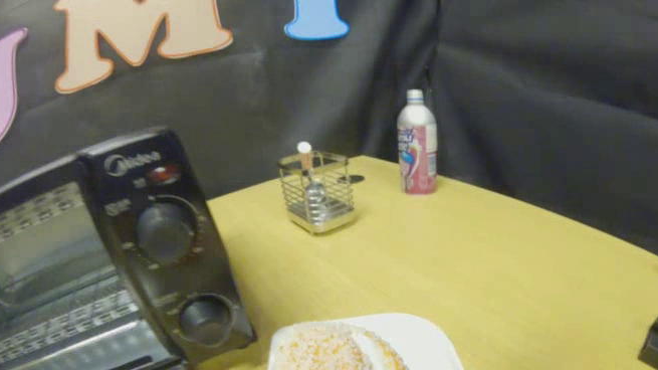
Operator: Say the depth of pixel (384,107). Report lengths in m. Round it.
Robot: 0.84 metres
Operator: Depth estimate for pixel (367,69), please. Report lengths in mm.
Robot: 773 millimetres
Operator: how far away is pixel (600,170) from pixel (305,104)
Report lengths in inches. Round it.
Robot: 29 inches
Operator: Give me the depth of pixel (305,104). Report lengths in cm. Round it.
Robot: 73 centimetres
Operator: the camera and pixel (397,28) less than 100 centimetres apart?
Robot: yes
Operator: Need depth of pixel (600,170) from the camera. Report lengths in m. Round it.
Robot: 0.63 metres
